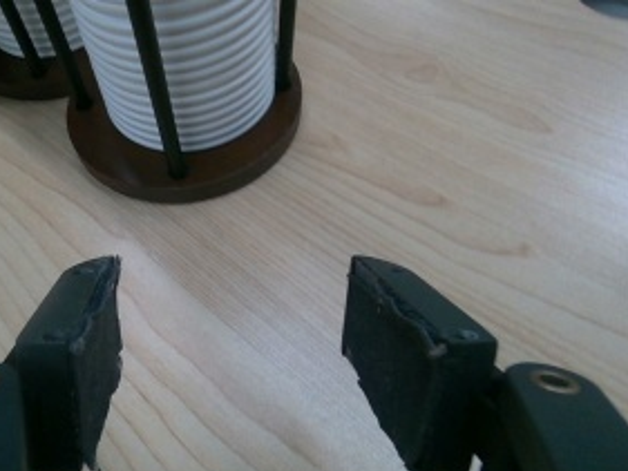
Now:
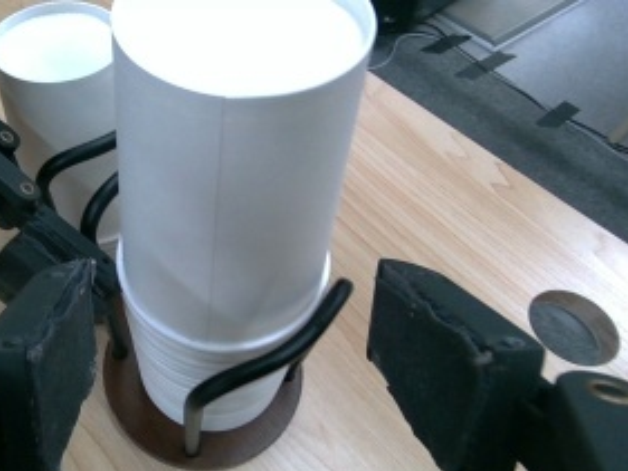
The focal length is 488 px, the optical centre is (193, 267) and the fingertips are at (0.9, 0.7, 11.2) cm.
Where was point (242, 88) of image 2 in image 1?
out of view
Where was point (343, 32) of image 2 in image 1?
out of view
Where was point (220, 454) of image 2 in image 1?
[213, 178]
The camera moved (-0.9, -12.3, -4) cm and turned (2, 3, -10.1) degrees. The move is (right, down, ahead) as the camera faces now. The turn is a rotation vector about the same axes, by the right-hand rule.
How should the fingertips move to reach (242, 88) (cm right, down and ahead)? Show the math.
Same point in image 1: out of view, so can't triangulate
Depth by eye ≈ 9.6 cm
Right of the camera = (x − centre x) × depth / focal length = (242 − 193) × 9.6 / 488 = 1.0 cm
Down from the camera = (y − centre y) × depth / focal length = (88 − 267) × 9.6 / 488 = -3.5 cm
Offset = (right, down, depth) − fingertips = (1.0, -3.5, 9.6) − (0.9, 0.7, 11.2) = (0.1, -4.2, -1.6) cm
Between the fingers? no
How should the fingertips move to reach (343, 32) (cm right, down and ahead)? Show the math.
Same point in image 1: out of view, so can't triangulate
Depth by eye ≈ 10.6 cm
Right of the camera = (x − centre x) × depth / focal length = (343 − 193) × 10.6 / 488 = 3.3 cm
Down from the camera = (y − centre y) × depth / focal length = (32 − 267) × 10.6 / 488 = -5.1 cm
Offset = (right, down, depth) − fingertips = (3.3, -5.1, 10.6) − (0.9, 0.7, 11.2) = (2.4, -5.8, -0.6) cm
Between the fingers? no
